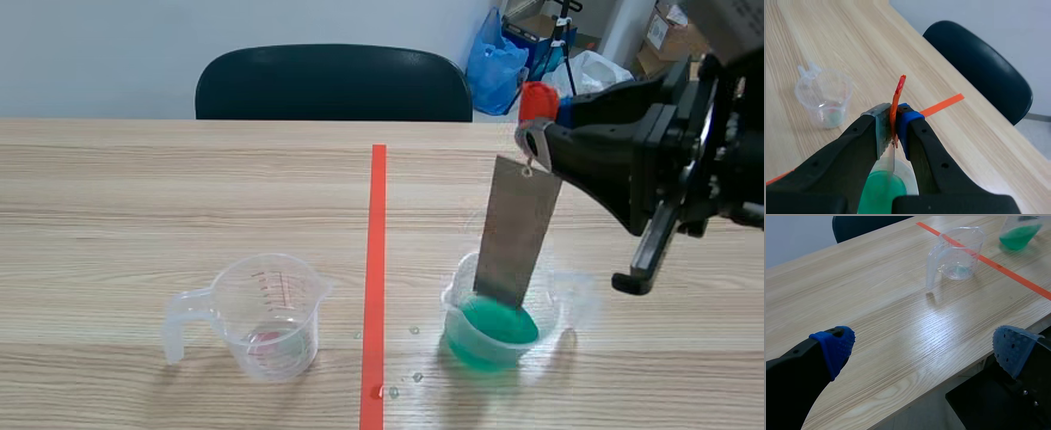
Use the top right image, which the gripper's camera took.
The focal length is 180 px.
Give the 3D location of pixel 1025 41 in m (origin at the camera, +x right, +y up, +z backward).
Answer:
(0.636, 0.362, -0.961)

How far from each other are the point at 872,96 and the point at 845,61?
13.9 centimetres

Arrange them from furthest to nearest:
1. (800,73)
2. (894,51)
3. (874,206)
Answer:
(894,51) > (800,73) > (874,206)

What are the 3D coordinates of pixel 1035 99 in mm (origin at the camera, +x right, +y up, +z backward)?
(974, 54, -1346)

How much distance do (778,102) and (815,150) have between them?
5.40 inches

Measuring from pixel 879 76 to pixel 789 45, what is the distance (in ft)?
0.83

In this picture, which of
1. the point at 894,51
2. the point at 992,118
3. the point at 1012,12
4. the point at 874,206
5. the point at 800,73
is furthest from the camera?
the point at 1012,12

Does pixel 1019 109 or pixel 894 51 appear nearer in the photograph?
pixel 1019 109

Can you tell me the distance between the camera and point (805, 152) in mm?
313

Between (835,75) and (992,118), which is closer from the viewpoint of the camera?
(835,75)

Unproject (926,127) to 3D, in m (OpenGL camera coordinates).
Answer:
(0.008, -0.012, -0.094)

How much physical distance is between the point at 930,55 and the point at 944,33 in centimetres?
10.4

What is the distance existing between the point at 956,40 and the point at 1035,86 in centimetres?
98.9

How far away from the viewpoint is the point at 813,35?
502mm

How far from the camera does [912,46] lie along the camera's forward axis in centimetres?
58.4

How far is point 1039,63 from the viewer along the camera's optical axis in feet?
3.54

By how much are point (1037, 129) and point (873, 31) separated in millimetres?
1614

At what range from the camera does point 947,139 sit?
402mm

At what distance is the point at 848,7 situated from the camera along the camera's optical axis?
63.1 cm

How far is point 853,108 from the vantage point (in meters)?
0.39

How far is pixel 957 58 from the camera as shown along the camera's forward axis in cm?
59.2

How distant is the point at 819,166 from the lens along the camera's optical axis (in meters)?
0.06

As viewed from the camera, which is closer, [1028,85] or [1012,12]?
[1028,85]
